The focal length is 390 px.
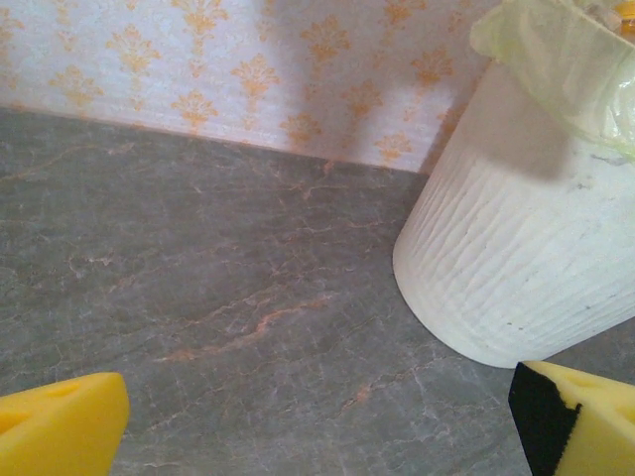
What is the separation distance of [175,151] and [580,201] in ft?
1.441

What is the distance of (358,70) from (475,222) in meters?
0.267

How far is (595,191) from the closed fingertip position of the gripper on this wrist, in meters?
0.243

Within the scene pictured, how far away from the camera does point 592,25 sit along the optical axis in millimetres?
219

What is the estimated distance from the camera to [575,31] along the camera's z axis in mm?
225

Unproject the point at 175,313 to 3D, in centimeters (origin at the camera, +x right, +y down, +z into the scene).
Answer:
(-12.7, 6.9, 35.9)

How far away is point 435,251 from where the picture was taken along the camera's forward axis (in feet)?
1.239

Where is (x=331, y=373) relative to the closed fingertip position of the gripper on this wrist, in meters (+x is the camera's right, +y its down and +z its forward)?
(0.017, 0.090, 0.268)

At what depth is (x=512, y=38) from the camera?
263 mm

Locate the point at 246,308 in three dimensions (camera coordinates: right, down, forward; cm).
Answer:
(-6.5, 6.8, 38.1)

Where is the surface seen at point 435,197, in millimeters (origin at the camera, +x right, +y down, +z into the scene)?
(119, -40, 380)

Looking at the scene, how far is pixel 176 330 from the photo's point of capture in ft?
1.144

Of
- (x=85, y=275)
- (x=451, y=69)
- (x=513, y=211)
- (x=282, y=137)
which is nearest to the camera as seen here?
(x=513, y=211)

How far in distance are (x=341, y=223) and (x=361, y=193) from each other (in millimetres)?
72

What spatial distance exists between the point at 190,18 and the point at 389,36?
22.8 cm

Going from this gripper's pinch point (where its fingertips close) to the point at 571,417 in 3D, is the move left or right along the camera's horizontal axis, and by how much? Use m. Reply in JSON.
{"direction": "right", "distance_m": 0.046}

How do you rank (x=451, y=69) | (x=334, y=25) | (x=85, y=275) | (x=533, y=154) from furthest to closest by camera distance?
(x=451, y=69), (x=334, y=25), (x=85, y=275), (x=533, y=154)

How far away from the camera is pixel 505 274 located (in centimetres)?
32.3

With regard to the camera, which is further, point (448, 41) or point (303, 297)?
point (448, 41)

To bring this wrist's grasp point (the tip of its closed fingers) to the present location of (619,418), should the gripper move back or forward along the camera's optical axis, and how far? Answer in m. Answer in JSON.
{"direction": "back", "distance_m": 0.031}

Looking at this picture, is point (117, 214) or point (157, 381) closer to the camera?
point (157, 381)

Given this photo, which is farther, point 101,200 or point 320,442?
point 101,200

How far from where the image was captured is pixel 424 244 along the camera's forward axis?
1.292 ft

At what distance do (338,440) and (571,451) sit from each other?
28.6 cm

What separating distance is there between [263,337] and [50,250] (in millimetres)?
218

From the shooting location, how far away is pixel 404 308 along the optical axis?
0.433 meters

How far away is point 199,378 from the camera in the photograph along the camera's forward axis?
0.328 metres
